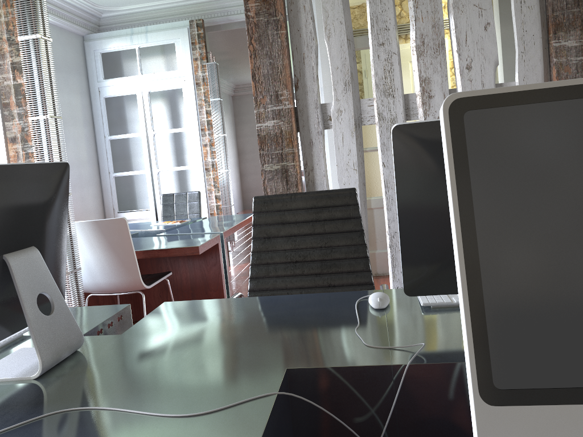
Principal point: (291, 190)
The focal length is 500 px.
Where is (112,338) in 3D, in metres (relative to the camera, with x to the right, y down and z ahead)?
(-0.48, 0.39, 1.34)

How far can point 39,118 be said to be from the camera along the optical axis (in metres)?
2.51

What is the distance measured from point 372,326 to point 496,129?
0.81 meters

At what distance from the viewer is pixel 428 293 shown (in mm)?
1206

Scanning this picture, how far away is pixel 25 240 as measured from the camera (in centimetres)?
121

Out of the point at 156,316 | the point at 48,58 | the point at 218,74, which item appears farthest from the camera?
the point at 218,74

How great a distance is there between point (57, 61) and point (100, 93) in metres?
0.63

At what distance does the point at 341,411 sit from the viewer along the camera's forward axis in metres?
1.03

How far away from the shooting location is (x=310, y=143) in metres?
2.30

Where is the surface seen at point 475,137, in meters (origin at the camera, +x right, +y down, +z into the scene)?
(0.20, -0.06, 0.54)

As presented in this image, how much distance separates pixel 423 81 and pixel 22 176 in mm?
1643

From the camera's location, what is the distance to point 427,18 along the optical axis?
2185 mm

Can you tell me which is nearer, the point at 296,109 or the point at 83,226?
the point at 296,109

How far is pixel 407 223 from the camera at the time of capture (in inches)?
46.0

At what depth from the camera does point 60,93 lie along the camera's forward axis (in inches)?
207

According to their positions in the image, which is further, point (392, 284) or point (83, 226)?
point (83, 226)

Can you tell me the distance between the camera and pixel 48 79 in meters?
2.52

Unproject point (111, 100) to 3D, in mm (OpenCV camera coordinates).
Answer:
(-2201, -1092, 6157)

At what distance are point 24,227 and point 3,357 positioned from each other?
1.17 ft

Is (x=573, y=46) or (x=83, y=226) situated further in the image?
(x=83, y=226)

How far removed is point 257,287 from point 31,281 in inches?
36.6

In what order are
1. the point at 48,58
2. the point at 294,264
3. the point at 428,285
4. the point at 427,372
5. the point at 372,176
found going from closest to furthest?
the point at 427,372 < the point at 428,285 < the point at 294,264 < the point at 48,58 < the point at 372,176

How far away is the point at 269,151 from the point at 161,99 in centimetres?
415
